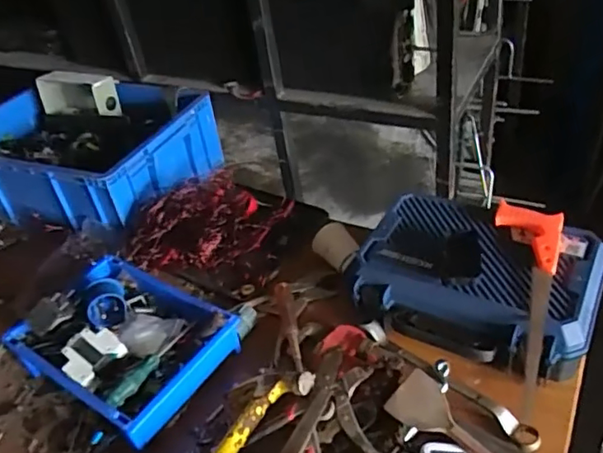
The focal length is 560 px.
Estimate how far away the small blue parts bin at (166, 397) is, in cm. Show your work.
Edge pixels: (1, 340), (239, 321)
Actual size ≈ 36.6 cm
Size in pixels = √((239 - 1)² + (340 - 321)²) = 239 px
Depth = focal length · actual size / size in pixels = 560 · 36.6 / 239 = 85.8 cm
